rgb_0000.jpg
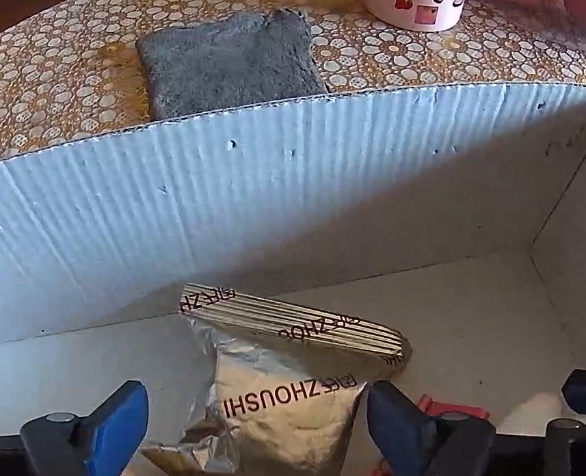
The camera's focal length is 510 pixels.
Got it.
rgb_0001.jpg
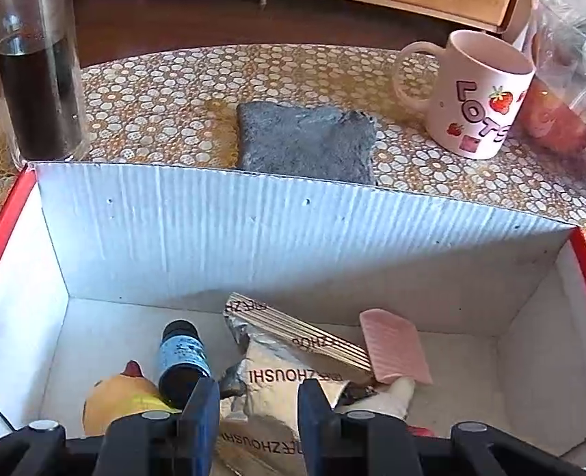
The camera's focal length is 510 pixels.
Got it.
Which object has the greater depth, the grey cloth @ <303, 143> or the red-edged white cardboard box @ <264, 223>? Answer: grey cloth
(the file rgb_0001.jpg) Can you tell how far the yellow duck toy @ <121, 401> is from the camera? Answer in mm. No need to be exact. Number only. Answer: 213
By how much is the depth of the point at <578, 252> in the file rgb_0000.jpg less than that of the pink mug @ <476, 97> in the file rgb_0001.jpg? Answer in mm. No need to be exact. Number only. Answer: 202
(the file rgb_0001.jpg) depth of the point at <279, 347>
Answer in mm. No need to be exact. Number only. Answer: 246
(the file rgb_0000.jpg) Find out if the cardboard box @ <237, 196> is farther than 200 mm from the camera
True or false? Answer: False
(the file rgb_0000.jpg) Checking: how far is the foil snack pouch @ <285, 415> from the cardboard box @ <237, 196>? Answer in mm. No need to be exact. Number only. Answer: 73
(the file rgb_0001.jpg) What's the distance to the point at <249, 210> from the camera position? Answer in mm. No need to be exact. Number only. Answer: 240
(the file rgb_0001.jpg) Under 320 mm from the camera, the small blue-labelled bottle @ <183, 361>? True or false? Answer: True
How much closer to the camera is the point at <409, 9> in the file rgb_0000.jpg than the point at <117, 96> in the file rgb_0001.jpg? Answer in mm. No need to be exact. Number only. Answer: 104
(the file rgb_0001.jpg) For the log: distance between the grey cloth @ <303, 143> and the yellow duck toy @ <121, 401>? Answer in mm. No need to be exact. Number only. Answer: 260
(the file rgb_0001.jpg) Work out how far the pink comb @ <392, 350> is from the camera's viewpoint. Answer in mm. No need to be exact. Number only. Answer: 276
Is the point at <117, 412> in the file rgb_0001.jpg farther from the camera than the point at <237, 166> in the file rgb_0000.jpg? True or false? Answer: True
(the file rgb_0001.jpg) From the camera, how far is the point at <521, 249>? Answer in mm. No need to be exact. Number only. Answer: 251
